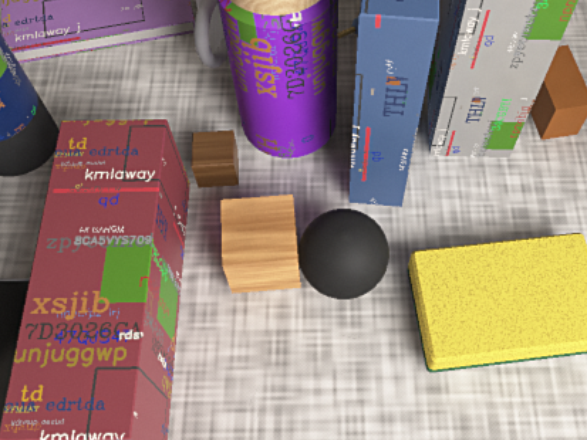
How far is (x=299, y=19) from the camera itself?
1.192ft

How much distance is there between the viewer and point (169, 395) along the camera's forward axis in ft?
1.31

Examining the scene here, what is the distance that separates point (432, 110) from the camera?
0.47 m

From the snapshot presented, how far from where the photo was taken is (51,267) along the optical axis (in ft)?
1.19

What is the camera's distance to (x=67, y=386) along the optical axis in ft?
1.09

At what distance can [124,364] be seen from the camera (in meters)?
0.34

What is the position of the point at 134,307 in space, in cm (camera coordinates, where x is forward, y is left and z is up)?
(35.0, 8.3, -4.6)

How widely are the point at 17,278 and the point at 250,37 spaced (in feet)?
0.71

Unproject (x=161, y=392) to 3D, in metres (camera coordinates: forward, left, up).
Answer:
(0.379, 0.075, -0.098)

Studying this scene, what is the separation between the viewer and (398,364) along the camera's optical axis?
1.330 ft

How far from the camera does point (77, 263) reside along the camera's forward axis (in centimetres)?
36.4

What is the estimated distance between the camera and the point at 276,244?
1.308ft

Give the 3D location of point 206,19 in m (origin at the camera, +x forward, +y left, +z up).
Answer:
(0.451, 0.057, 0.133)
